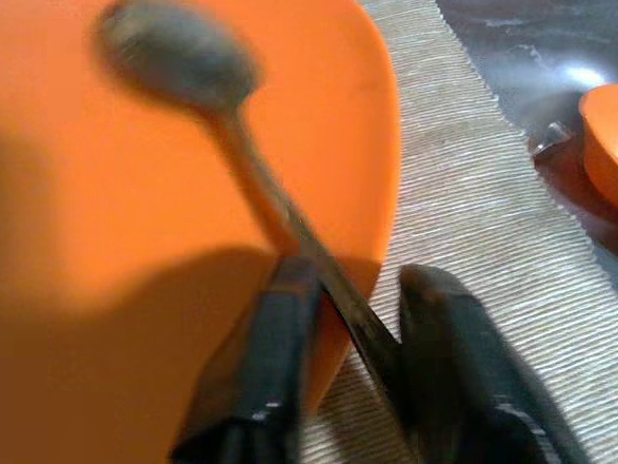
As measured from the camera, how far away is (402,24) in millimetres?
198

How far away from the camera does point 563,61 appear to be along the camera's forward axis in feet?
1.615

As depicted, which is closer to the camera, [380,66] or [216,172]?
[216,172]

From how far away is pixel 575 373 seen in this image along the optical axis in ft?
0.403

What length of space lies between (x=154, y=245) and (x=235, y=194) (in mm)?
27

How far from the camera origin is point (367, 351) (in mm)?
93

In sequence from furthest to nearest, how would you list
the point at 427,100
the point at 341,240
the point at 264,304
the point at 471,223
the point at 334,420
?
1. the point at 427,100
2. the point at 471,223
3. the point at 341,240
4. the point at 334,420
5. the point at 264,304

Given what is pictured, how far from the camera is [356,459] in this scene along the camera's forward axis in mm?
96

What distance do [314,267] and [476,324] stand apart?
36 millimetres

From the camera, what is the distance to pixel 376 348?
0.303 ft

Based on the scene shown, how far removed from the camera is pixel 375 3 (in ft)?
0.667

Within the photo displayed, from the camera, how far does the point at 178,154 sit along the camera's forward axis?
133 mm

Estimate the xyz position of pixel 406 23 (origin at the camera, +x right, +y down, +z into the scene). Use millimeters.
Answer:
(46, -97, 198)

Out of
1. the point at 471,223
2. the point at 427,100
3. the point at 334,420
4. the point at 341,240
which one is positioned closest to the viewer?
the point at 334,420

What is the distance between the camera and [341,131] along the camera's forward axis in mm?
143

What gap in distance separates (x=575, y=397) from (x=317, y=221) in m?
0.090

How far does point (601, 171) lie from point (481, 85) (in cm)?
32.4

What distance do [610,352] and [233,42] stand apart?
6.27 inches

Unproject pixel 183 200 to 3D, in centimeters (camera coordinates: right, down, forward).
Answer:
(-3.7, -0.9, 12.5)

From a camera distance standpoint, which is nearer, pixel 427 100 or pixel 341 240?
pixel 341 240

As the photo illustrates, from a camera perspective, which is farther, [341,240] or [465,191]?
[465,191]

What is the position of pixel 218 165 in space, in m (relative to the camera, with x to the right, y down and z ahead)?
(-0.028, -0.021, 0.132)

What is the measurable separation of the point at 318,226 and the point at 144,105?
71mm
